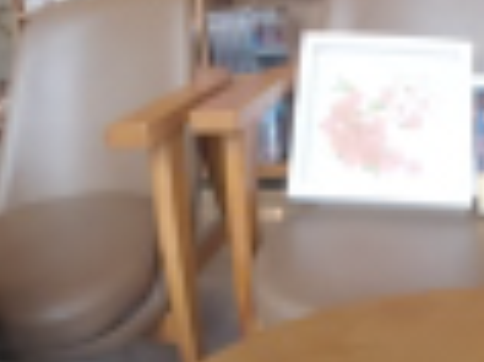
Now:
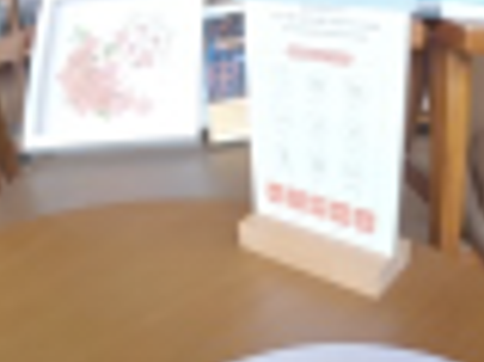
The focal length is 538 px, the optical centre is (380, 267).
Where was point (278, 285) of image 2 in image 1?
out of view
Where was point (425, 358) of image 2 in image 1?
out of view
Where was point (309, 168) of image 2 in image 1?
out of view
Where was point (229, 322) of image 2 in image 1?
out of view
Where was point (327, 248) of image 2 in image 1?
out of view
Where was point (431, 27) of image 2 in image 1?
out of view
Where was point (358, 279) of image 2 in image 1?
out of view
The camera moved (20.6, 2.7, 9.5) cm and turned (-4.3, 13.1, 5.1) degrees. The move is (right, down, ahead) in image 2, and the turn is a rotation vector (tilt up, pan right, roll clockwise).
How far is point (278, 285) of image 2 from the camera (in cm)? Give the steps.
In image 1: out of view, so can't triangulate
Estimated depth ≈ 32.6 cm
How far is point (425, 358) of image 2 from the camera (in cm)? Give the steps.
In image 1: out of view, so can't triangulate
Estimated depth ≈ 27.6 cm
